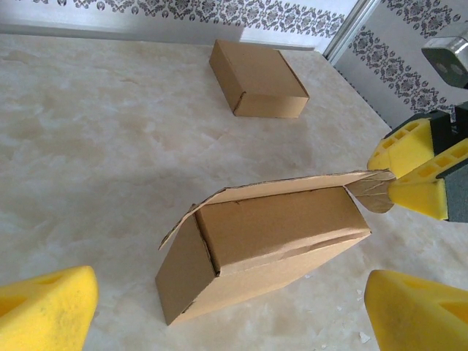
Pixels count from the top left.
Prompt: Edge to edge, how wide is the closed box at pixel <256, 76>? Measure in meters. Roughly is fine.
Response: 0.17 m.

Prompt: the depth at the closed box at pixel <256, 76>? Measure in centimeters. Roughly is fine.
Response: 53 cm.

